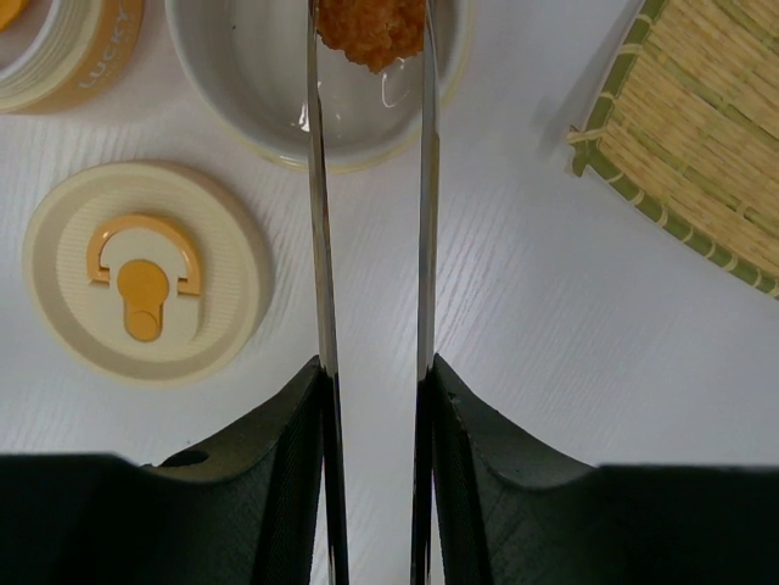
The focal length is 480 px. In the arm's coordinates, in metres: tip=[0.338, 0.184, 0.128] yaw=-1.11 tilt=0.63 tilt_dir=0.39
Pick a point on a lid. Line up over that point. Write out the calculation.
Lid: pixel (147, 265)
Spot straight below the gripper: (369, 283)
Error right in the picture ≈ -0.110 m
Error up in the picture ≈ 0.013 m
Picture right, in the arm's axes = (cos(yaw), sin(yaw)) = (cos(-1.11), sin(-1.11)) = (0.445, -0.896)
Picture up, in the arm's axes = (-sin(yaw), cos(yaw)) = (0.896, 0.445)
Move = error right × picture right + error up × picture up = -0.110 × (0.445, -0.896) + 0.013 × (0.896, 0.445) = (-0.037, 0.104) m
Target = tip + move = (0.338, 0.184) + (-0.037, 0.104) = (0.301, 0.288) m
Length of the move = √((-0.037)² + 0.104²) = 0.110 m
Already lined up (within 0.02 m)? 0.110 ≥ 0.02, so no
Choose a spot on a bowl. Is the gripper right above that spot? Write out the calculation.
Bowl: pixel (239, 48)
Spot straight below the gripper: (369, 283)
Error right in the picture ≈ -0.057 m
Error up in the picture ≈ 0.110 m
Picture right, in the arm's axes = (cos(yaw), sin(yaw)) = (cos(-1.11), sin(-1.11)) = (0.445, -0.896)
Picture up, in the arm's axes = (-sin(yaw), cos(yaw)) = (0.896, 0.445)
Move = error right × picture right + error up × picture up = -0.057 × (0.445, -0.896) + 0.110 × (0.896, 0.445) = (0.073, 0.100) m
Target = tip + move = (0.338, 0.184) + (0.073, 0.100) = (0.411, 0.284) m
Length of the move = √(0.073² + 0.100²) = 0.124 m
Lined up (within 0.02 m)? 0.124 ≥ 0.02, so no
